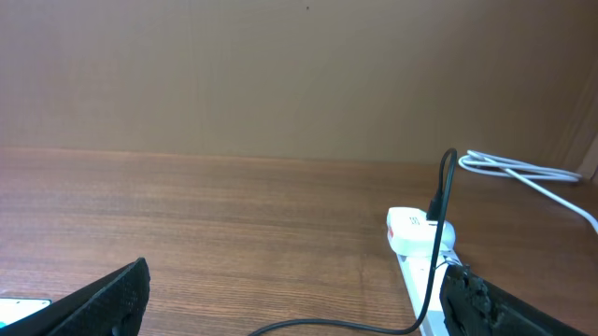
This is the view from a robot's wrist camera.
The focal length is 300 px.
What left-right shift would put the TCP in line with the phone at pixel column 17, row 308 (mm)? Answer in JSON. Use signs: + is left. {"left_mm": 273}
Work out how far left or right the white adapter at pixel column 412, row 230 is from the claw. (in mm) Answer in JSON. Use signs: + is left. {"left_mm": -128}
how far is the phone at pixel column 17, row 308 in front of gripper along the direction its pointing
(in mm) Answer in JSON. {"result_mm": 137}
